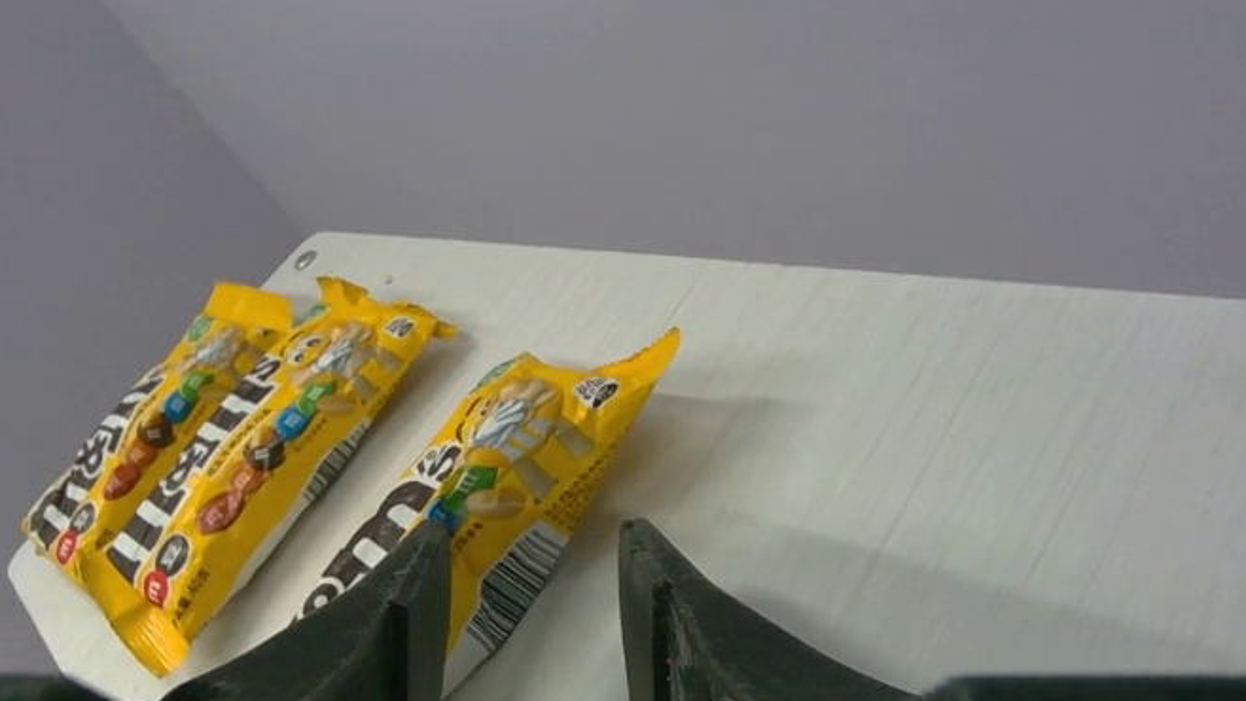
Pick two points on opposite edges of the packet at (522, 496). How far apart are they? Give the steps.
Real size ≈ 3.7 cm
Edge pixels: (437, 435), (571, 531)
Apparent size = √((571 − 437)² + (531 − 435)²) = 165 px
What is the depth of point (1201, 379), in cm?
13.3
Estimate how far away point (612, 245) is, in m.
0.44
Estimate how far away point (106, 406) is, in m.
0.64
